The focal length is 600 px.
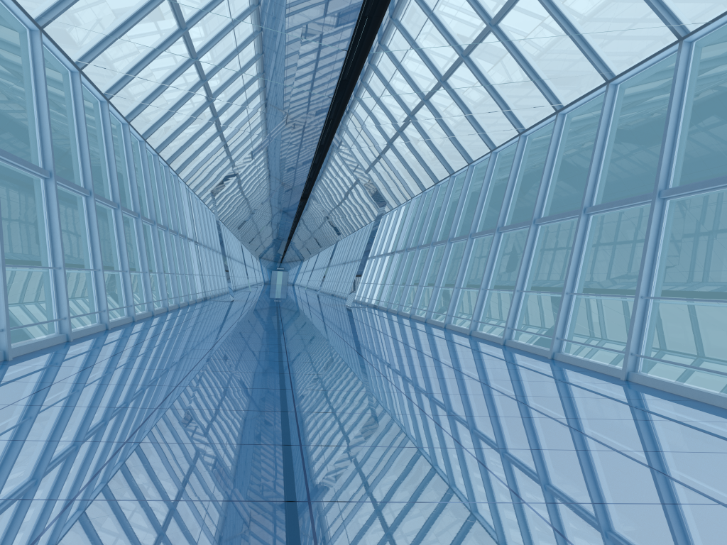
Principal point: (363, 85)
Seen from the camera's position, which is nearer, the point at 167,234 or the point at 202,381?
the point at 202,381

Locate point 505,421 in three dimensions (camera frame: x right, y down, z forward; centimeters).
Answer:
(106, 253, 451)

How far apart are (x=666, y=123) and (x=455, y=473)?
636 cm

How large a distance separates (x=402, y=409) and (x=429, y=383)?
1.47m

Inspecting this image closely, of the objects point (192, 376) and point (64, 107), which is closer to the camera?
point (192, 376)

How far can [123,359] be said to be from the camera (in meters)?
6.73

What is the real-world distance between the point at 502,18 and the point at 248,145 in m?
8.68

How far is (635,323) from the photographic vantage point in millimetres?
7243

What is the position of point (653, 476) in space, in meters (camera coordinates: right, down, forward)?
(1.60, 2.16, 3.32)

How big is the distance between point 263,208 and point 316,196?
23.3ft

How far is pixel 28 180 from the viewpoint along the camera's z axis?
27097 millimetres

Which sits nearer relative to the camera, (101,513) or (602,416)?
(101,513)

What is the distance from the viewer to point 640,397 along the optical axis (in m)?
5.89

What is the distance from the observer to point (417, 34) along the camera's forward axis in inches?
269

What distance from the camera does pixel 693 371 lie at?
35.7 metres

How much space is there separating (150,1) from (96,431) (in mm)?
4796

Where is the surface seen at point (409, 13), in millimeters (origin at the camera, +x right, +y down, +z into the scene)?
(472, -744, 6200)

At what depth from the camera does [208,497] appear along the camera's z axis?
267cm

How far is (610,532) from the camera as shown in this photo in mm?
2504

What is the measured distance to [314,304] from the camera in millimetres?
24673

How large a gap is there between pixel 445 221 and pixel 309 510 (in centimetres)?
3145

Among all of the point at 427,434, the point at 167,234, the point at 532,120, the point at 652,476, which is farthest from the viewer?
the point at 167,234

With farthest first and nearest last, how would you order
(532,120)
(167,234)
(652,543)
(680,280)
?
(680,280), (167,234), (532,120), (652,543)
